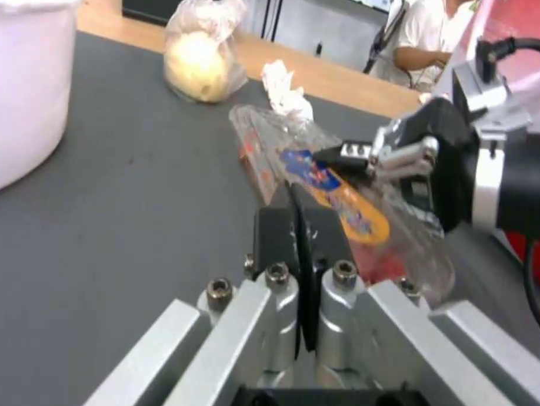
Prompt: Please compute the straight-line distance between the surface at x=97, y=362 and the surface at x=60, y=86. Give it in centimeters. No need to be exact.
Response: Around 15cm.

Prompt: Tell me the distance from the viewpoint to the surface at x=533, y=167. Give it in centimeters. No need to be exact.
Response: Around 17cm.

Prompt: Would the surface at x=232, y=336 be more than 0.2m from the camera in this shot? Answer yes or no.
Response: No.

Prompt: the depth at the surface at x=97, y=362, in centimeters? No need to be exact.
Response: Around 14cm.

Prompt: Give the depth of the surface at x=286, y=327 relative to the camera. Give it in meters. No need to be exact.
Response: Around 0.09m.

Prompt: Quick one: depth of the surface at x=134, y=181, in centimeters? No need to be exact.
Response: Around 23cm.

